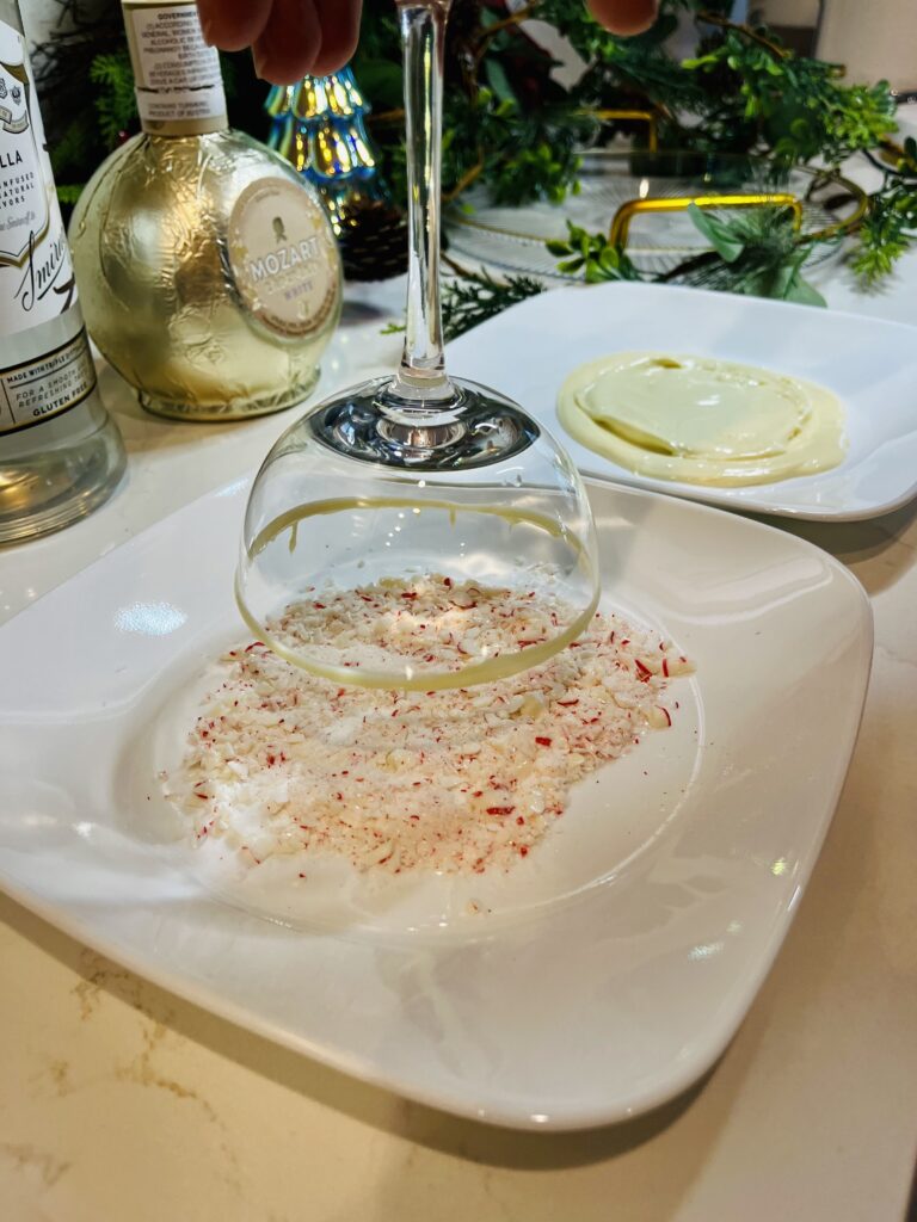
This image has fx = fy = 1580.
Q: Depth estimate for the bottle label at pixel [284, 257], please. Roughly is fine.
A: Roughly 63 cm from the viewpoint.
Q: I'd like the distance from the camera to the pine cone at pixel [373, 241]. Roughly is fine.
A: It's roughly 77 cm from the lens.
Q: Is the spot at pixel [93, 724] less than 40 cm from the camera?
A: Nope
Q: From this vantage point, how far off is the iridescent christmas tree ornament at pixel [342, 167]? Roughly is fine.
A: Estimated at 75 cm.
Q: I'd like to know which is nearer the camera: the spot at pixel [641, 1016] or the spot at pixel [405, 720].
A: I'd say the spot at pixel [641, 1016].
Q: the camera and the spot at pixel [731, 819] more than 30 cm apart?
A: Yep
